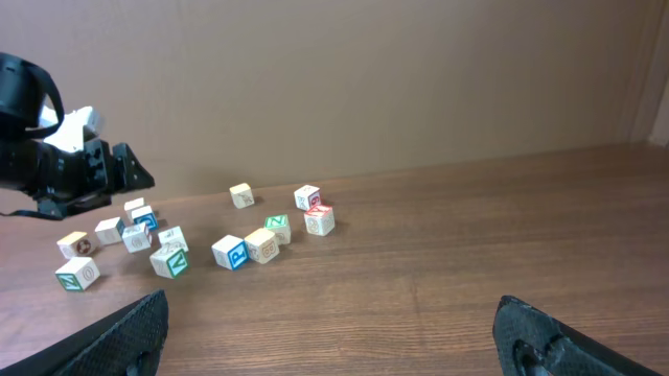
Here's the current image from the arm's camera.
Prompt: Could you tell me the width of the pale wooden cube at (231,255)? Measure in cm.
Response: 4.5

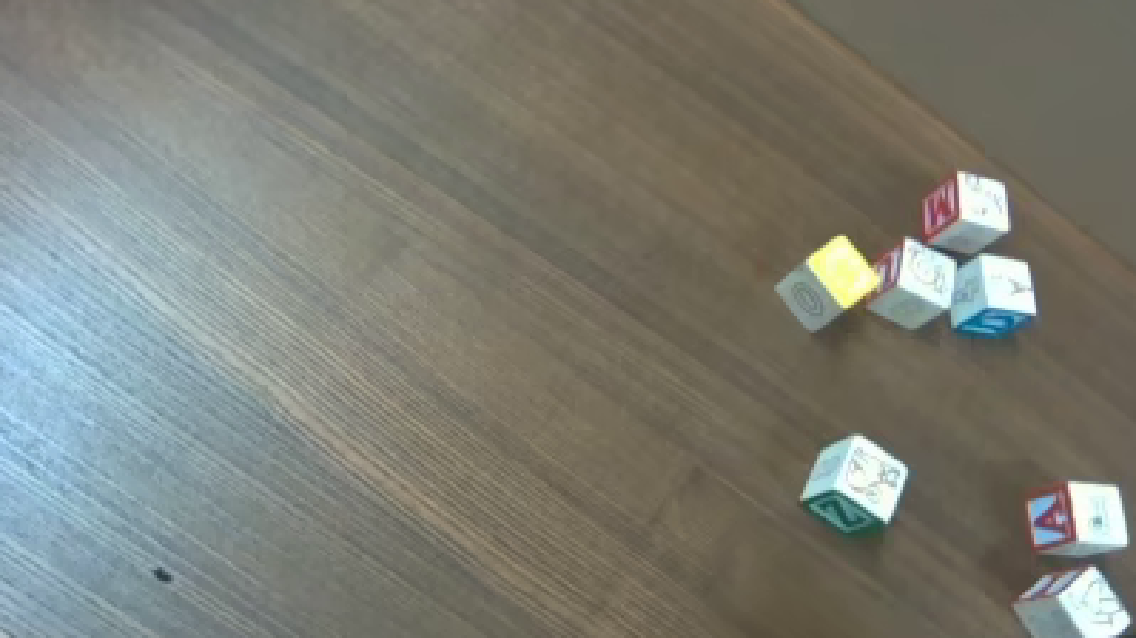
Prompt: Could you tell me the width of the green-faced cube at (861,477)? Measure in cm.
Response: 3.7

